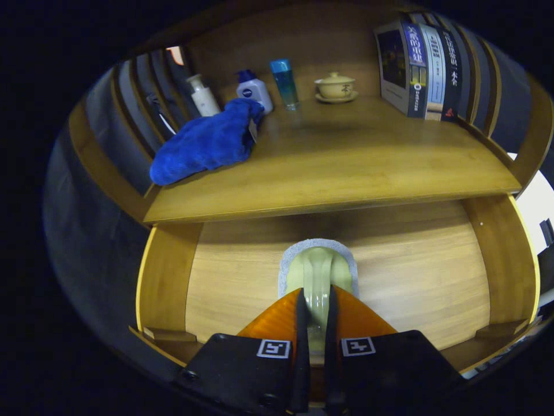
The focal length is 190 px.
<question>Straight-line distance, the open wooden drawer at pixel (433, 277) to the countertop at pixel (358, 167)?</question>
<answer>20.0cm or so.</answer>
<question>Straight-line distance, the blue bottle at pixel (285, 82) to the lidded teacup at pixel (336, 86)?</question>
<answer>10.1cm or so.</answer>
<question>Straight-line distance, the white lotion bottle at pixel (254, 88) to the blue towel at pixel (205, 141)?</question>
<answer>21.3cm or so.</answer>
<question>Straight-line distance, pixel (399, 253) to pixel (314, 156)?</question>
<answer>18.8cm or so.</answer>
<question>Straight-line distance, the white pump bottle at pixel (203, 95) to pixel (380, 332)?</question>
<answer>49.6cm or so.</answer>
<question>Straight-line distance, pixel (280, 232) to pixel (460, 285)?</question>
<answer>29.8cm or so.</answer>
